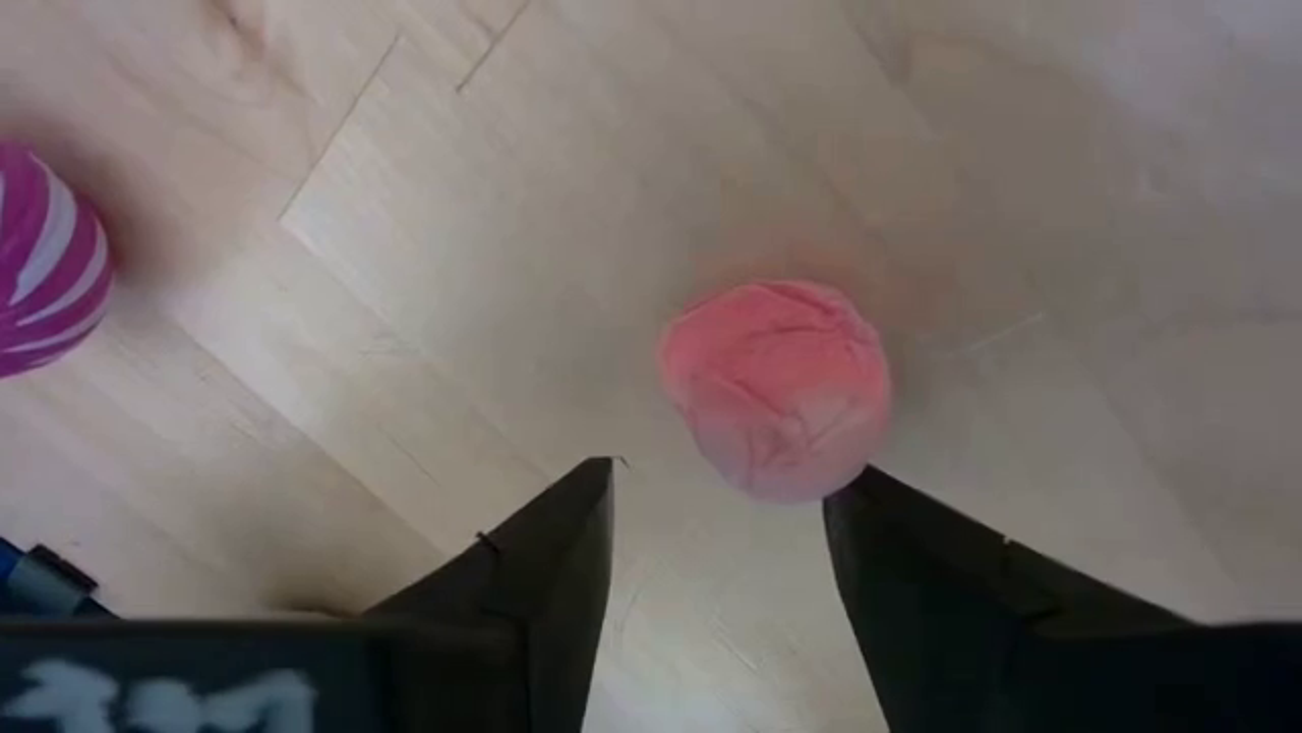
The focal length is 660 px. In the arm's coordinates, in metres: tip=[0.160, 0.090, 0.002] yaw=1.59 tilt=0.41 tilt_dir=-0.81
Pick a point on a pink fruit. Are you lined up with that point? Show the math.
Pink fruit: pixel (774, 385)
Spot straight below the gripper: (731, 440)
Offset right in the image ≈ 0.009 m
Offset up in the image ≈ 0.028 m
Image right, in the arm's axes = (cos(yaw), sin(yaw)) = (cos(1.59), sin(1.59)) = (-0.019, 1.000)
Image up, in the arm's axes = (-sin(yaw), cos(yaw)) = (-1.000, -0.019)
Move = offset right * image right + offset up * image up = 0.009 * (-0.019, 1.000) + 0.028 * (-1.000, -0.019) = (-0.028, 0.008) m
Goal = tip + move = (0.160, 0.090) + (-0.028, 0.008) = (0.132, 0.098) m
Length of the move = sqrt((-0.028)^2 + 0.008^2) = 0.029 m
Lined up (within 0.02 m)? 0.029 >= 0.02, so no
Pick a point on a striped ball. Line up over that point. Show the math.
Striped ball: pixel (45, 255)
Spot straight below the gripper: (731, 440)
Offset right in the image ≈ -0.114 m
Offset up in the image ≈ 0.030 m
Image right, in the arm's axes = (cos(yaw), sin(yaw)) = (cos(1.59), sin(1.59)) = (-0.019, 1.000)
Image up, in the arm's axes = (-sin(yaw), cos(yaw)) = (-1.000, -0.019)
Move = offset right * image right + offset up * image up = -0.114 * (-0.019, 1.000) + 0.030 * (-1.000, -0.019) = (-0.028, -0.115) m
Goal = tip + move = (0.160, 0.090) + (-0.028, -0.115) = (0.132, -0.025) m
Length of the move = sqrt((-0.028)^2 + (-0.115)^2) = 0.118 m
Already lined up (within 0.02 m)? 0.118 >= 0.02, so no
